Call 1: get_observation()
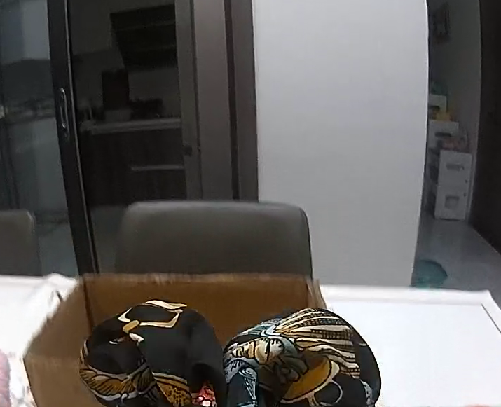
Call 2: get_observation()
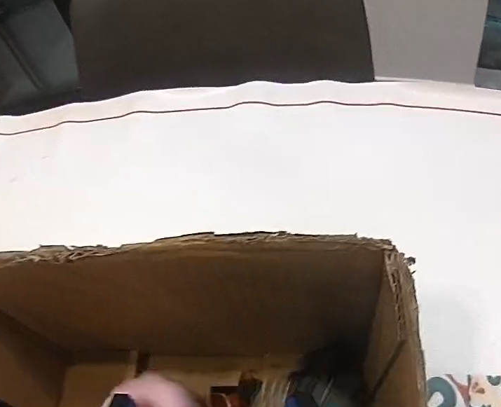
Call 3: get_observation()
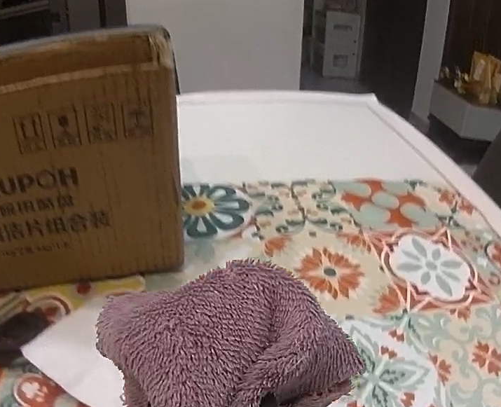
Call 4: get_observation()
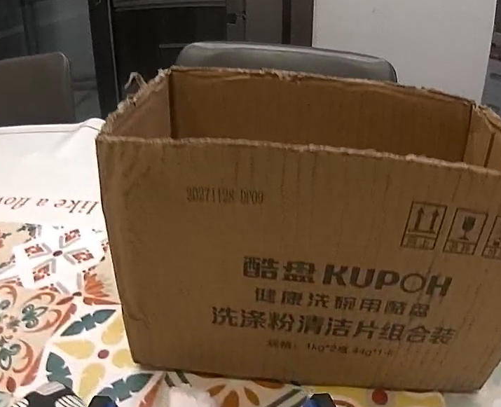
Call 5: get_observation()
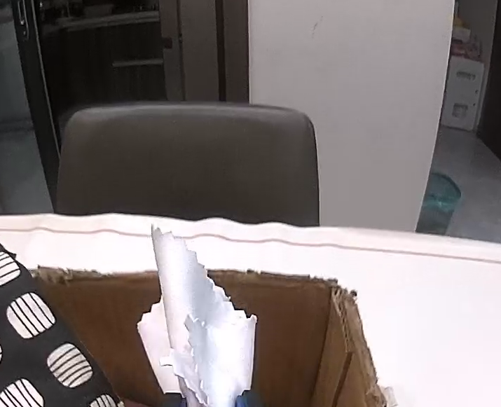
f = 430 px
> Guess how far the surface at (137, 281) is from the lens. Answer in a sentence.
The surface at (137, 281) lies at roughly 0.20 metres from the camera.
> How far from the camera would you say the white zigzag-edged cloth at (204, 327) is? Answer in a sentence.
The z-distance from the camera to the white zigzag-edged cloth at (204, 327) is 0.12 metres.
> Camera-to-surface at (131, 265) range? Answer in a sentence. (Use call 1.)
The camera depth at the surface at (131, 265) is 0.80 metres.
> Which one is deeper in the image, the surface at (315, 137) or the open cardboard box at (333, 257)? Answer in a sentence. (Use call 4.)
Of the open cardboard box at (333, 257) and the surface at (315, 137), the one sitting further away is the surface at (315, 137).
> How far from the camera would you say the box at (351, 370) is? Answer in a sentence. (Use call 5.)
From the lens, the box at (351, 370) is about 0.17 metres away.
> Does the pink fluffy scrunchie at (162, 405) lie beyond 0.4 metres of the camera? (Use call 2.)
No.
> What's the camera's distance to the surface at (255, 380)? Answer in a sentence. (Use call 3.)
The z-distance from the camera to the surface at (255, 380) is 0.10 metres.
